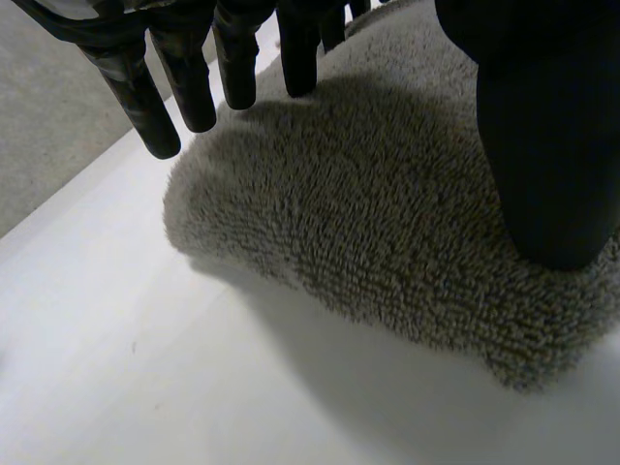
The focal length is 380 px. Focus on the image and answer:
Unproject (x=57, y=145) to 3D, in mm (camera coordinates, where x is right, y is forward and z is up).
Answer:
(-393, 584, 140)

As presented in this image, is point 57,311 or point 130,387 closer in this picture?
point 130,387

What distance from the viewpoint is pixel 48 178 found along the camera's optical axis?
591 mm

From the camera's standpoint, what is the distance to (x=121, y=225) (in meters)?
0.33

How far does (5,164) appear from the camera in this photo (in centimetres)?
55.6

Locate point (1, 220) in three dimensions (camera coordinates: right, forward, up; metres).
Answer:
(-0.472, 0.574, 0.024)

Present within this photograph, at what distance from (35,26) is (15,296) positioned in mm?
411

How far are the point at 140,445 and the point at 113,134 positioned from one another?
0.59 meters

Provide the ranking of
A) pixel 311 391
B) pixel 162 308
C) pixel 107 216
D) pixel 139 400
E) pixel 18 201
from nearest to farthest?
pixel 311 391, pixel 139 400, pixel 162 308, pixel 107 216, pixel 18 201

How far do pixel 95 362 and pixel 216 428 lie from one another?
0.332ft

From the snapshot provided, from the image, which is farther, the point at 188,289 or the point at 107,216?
the point at 107,216

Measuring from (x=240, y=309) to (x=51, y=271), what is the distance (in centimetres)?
25.3

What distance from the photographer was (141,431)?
162 mm

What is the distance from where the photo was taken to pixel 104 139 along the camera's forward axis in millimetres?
616

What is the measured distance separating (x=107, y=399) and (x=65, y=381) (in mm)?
47

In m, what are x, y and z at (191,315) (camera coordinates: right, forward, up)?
(-0.061, 0.195, -0.041)

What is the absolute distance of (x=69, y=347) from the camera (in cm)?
23.3

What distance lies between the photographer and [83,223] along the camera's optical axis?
39.1 cm

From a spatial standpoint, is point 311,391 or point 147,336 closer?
point 311,391

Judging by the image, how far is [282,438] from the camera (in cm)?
13.8

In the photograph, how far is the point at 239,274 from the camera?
20.1cm

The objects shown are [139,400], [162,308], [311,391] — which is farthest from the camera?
[162,308]

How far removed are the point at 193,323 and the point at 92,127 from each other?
0.55 metres
